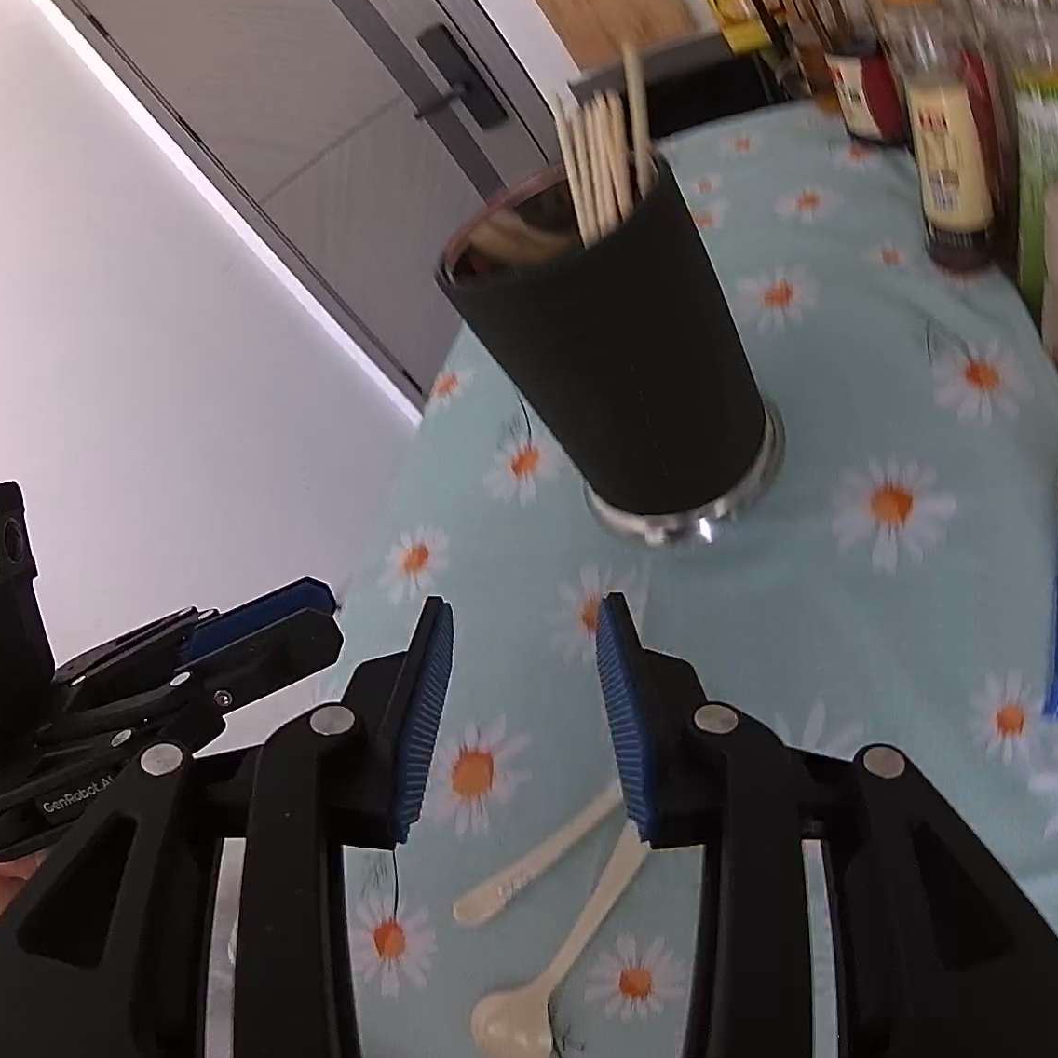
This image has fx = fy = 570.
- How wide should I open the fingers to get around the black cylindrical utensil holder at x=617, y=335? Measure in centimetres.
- 9.6 centimetres
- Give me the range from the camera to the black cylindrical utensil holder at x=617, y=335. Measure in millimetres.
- 203 millimetres
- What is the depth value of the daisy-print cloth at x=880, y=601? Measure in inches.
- 8.1 inches
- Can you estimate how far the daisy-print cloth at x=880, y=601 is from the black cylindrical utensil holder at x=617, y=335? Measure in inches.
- 6.2 inches
